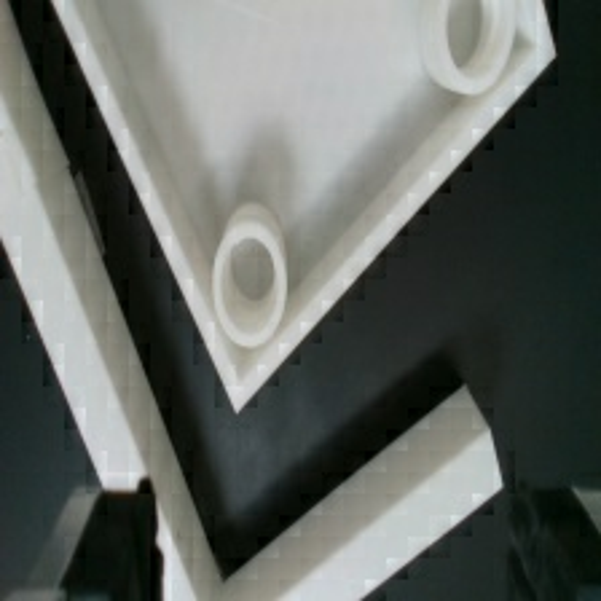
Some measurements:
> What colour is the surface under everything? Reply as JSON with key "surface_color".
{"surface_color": "black"}
> In three-dimensional space, how far apart are pixel x=105, y=409 and the large white panel at x=162, y=162 (cm)? A rough figure will do. Just the number.
7
> depth of pixel x=105, y=409
Measure in cm. A rough figure will do. Just the number.
19
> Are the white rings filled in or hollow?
Hollow in the middle
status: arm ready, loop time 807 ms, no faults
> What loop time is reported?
The reported loop time is 807 ms.
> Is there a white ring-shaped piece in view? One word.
Yes
